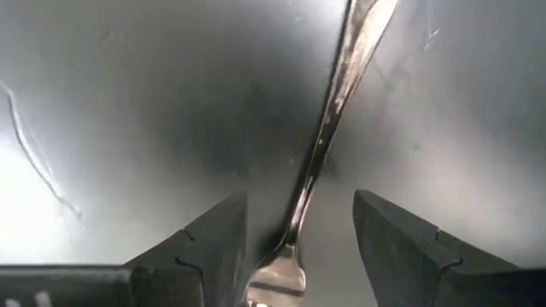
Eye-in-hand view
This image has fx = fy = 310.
Let me know the depth of the dark shiny fork at <329, 120>.
1) 12 cm 2) 6 cm
1
Checking: how far is pixel <481, 156> from pixel <296, 282>?
1) 9 cm 2) 15 cm
1
Any idea how far the dark shiny fork at <329, 120> is from pixel <171, 91>?
1) 3 cm 2) 2 cm 3) 6 cm
3
What distance separates pixel <66, 57> from the camera?
1) 11 cm 2) 4 cm 3) 7 cm 4) 3 cm
1
Let me know the depth of pixel <481, 156>.
1) 21 cm 2) 12 cm
2
what is distance of pixel <287, 167> to the camera
1) 12 cm 2) 17 cm
1
How much distance separates the camera from pixel <261, 257>?
1) 13 cm 2) 9 cm 3) 19 cm 4) 6 cm
1
Does the camera see pixel <171, 91> from a shorter distance than pixel <296, 282>?
1) No 2) Yes
2
